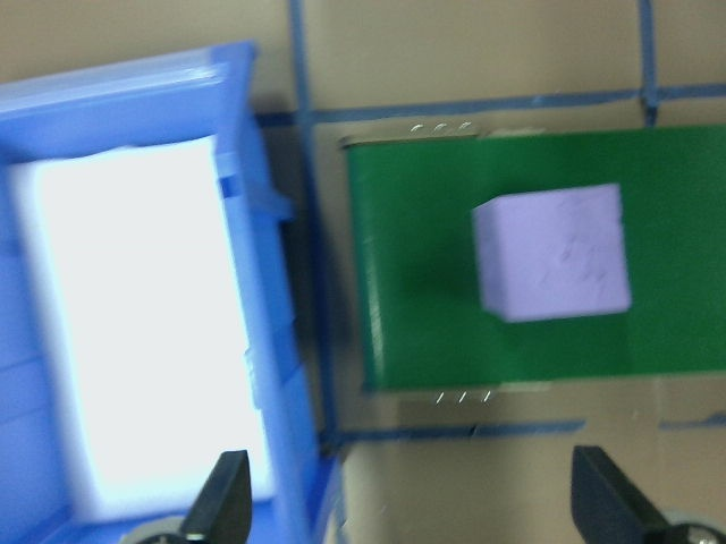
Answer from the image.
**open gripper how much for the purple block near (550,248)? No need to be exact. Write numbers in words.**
Seventy-six millimetres

